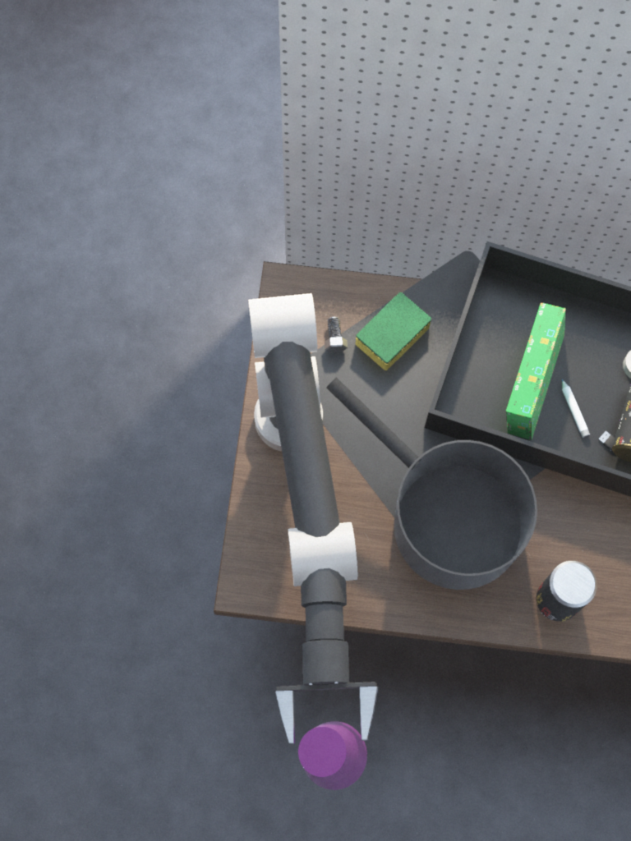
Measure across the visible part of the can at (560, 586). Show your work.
True size ≈ 6.3 cm
Endpoints: (549, 575), (582, 607)
Apparent size = sqrt((582 - 549)^2 + (607 - 575)^2) = 46 px
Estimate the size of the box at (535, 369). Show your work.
True size ≈ 20.4 cm
Endpoints: (515, 435), (556, 306)
Apparent size = sqrt((556 - 515)^2 + (435 - 306)^2) = 135 px
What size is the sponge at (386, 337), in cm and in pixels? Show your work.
True size ≈ 11.1 cm
Endpoints: (368, 355), (418, 306)
Apparent size = sqrt((418 - 368)^2 + (355 - 306)^2) = 70 px
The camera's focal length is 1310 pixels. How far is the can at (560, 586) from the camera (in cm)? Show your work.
Distance = focal length * true size / apparent size = 1310 * 6.3 / 46 = 179.4 cm
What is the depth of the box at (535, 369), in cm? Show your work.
Distance = focal length * true size / apparent size = 1310 * 20.4 / 135 = 198.0 cm
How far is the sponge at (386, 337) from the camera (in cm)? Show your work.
Distance = focal length * true size / apparent size = 1310 * 11.1 / 70 = 207.7 cm
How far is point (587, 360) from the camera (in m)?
2.058
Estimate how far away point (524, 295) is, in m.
2.092
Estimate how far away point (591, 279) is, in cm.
202.8
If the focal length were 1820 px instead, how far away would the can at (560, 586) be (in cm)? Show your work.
Distance = focal length * true size / apparent size = 1820 * 6.3 / 46 = 249.3 cm
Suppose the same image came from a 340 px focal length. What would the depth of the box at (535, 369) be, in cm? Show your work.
Distance = focal length * true size / apparent size = 340 * 20.4 / 135 = 51.4 cm
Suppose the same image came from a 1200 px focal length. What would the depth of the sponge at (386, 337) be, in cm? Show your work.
Distance = focal length * true size / apparent size = 1200 * 11.1 / 70 = 190.3 cm
